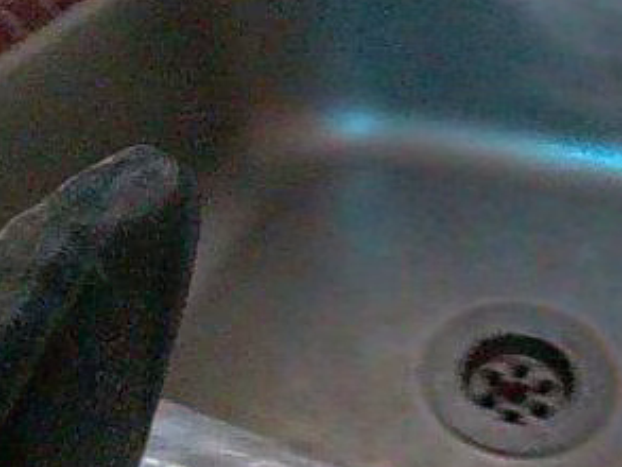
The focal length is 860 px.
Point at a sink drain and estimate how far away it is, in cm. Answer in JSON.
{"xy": [516, 372], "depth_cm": 37.4}
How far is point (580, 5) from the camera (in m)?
0.42
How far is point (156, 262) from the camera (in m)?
0.09
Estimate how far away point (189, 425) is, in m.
0.14
